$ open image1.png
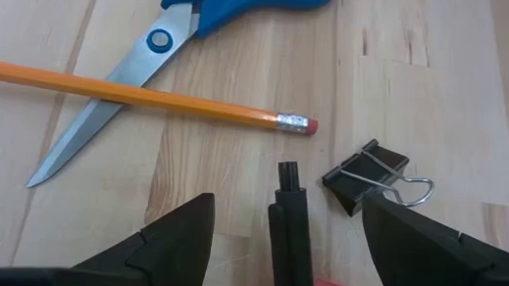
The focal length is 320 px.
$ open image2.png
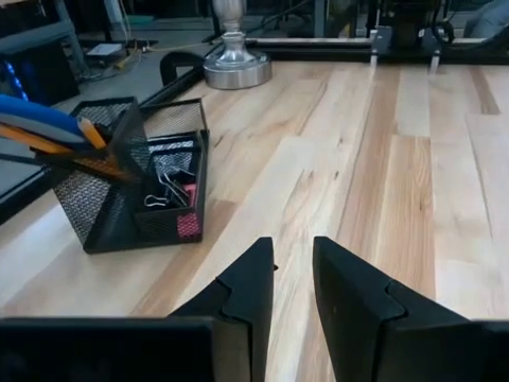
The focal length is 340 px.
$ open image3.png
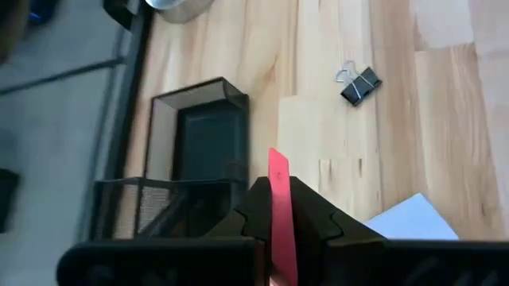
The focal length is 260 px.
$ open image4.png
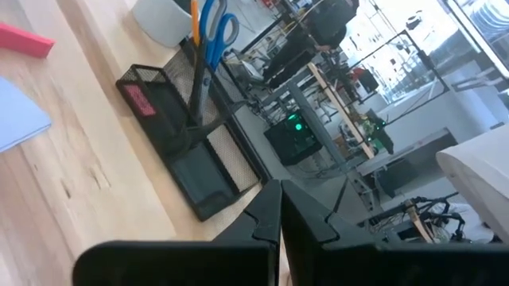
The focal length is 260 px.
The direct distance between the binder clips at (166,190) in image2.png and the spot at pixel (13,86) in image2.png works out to 321.8 cm.
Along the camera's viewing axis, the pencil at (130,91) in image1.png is 13.4 cm out.
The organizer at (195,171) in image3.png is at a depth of 30.9 cm.
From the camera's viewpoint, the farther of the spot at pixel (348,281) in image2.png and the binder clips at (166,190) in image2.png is the binder clips at (166,190) in image2.png.
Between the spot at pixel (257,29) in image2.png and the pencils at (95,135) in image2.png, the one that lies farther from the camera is the spot at pixel (257,29) in image2.png.
